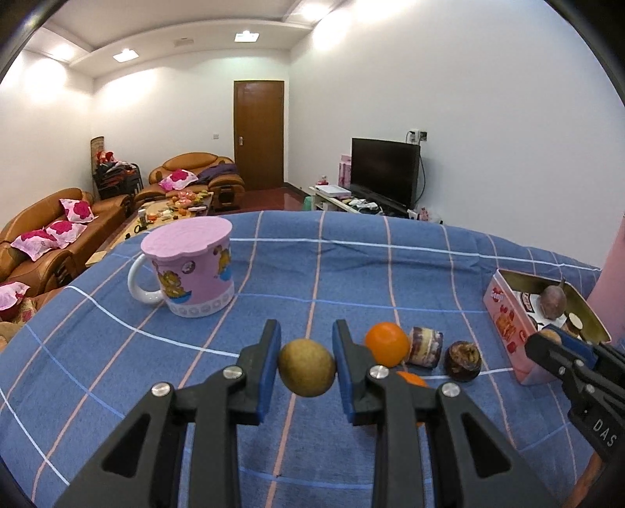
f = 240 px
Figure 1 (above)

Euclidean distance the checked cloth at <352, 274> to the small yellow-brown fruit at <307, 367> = 20.7 centimeters.
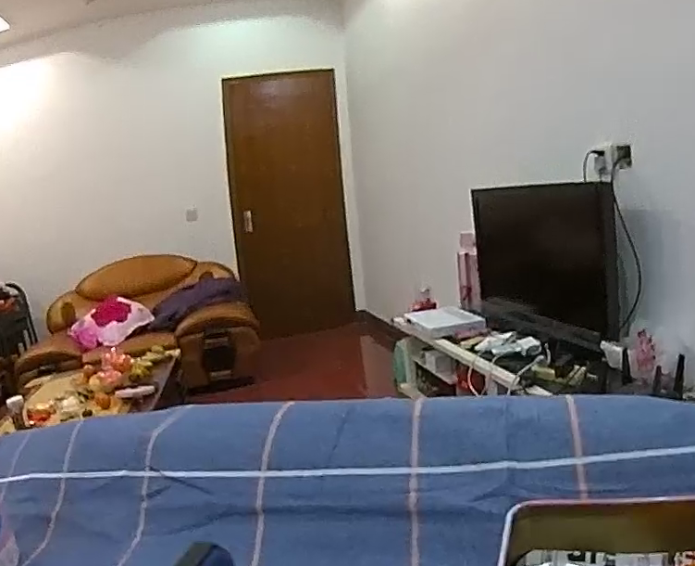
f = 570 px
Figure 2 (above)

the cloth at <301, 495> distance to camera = 30.2 centimeters.
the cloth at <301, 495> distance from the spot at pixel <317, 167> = 428.8 centimeters.
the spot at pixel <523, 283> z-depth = 184.8 centimeters.
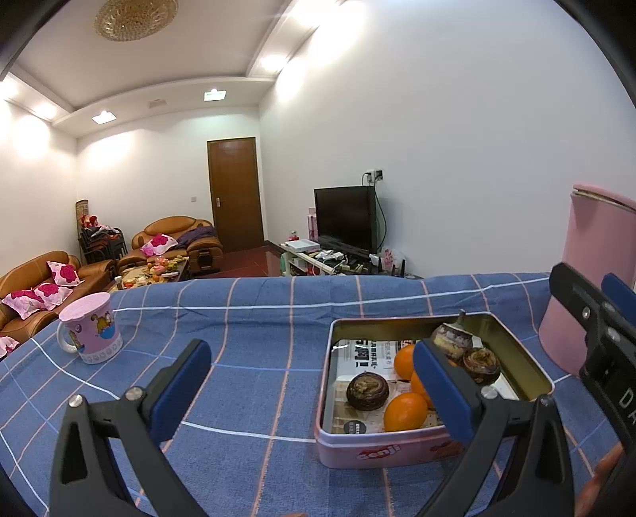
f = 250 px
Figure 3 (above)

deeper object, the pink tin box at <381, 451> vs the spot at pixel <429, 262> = The spot at pixel <429, 262>.
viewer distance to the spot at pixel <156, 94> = 233.0 centimeters.
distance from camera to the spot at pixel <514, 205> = 74.8 centimeters.
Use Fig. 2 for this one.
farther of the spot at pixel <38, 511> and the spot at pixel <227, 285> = The spot at pixel <227, 285>.
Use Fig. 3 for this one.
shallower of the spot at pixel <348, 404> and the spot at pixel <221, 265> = The spot at pixel <348, 404>.
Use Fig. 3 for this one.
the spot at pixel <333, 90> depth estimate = 172.0 centimeters.
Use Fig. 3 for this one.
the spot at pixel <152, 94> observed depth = 228.9 centimeters.
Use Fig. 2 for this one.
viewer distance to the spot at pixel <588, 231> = 148.3 centimeters.
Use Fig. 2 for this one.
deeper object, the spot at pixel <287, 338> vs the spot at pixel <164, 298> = The spot at pixel <287, 338>.
